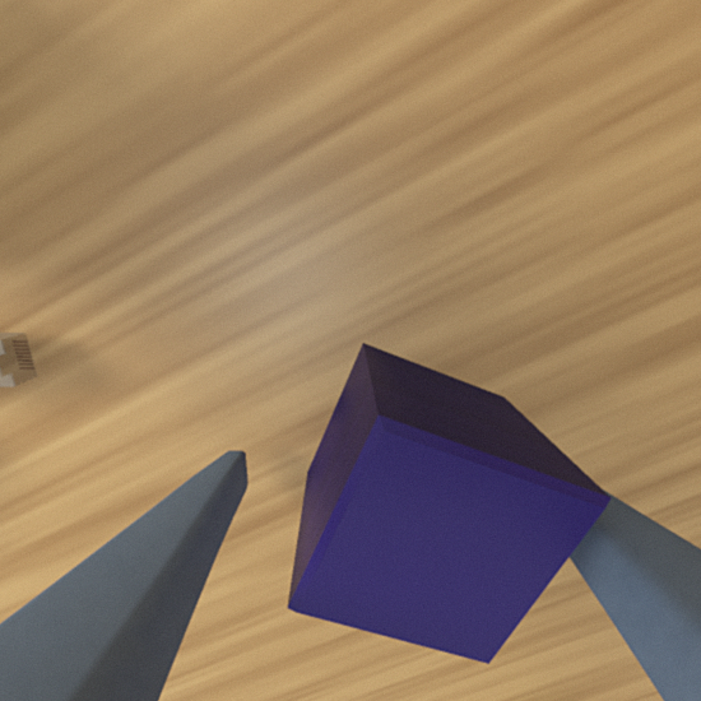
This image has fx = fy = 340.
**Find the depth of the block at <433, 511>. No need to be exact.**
Roughly 0.06 m.

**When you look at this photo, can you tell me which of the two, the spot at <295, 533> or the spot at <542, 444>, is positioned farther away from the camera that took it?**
The spot at <295, 533>.

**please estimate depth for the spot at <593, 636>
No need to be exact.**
Roughly 0.13 m.

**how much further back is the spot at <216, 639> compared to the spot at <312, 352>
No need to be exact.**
Roughly 0.03 m.

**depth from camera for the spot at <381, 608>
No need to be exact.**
Roughly 0.06 m.

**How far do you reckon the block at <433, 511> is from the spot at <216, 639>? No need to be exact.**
Roughly 0.12 m.

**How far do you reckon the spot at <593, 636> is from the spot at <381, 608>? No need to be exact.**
Roughly 0.12 m.

